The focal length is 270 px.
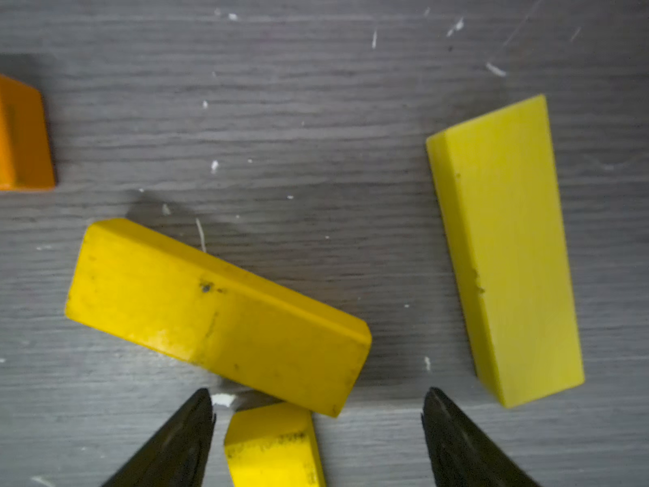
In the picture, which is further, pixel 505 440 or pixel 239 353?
pixel 505 440

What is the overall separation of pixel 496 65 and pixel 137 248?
0.395 feet

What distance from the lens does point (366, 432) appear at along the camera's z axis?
107 mm

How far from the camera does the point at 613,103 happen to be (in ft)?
0.290

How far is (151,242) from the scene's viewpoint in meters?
0.081

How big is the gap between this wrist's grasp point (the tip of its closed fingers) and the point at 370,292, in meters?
0.038

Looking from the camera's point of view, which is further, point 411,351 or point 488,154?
point 411,351

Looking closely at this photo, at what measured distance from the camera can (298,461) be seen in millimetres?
93

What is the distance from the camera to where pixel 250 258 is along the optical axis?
9.4 cm

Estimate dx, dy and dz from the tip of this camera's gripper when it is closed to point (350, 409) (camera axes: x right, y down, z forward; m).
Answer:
(0.009, 0.009, 0.010)

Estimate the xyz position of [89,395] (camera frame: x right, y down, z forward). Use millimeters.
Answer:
(-88, 53, 102)

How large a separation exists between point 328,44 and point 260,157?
38 millimetres

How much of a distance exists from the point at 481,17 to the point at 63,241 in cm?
15.0

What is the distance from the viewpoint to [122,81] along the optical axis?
0.084 metres

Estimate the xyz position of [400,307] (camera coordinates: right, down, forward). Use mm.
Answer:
(28, 22, 99)

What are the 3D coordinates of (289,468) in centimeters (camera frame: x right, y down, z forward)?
(-1.2, 7.3, 9.4)

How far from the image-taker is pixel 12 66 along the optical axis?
82 millimetres

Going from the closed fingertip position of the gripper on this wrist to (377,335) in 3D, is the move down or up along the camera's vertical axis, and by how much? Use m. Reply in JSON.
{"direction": "up", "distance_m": 0.020}

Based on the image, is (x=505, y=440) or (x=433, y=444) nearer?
(x=433, y=444)

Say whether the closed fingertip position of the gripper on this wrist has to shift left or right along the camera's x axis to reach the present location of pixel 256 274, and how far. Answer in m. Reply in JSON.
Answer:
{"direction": "left", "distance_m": 0.025}

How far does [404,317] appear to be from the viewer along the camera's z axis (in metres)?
0.099

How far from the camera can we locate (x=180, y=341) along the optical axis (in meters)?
0.082

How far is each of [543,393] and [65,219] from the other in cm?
16.8

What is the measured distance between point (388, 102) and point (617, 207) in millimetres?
87

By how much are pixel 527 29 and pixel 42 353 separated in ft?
0.636
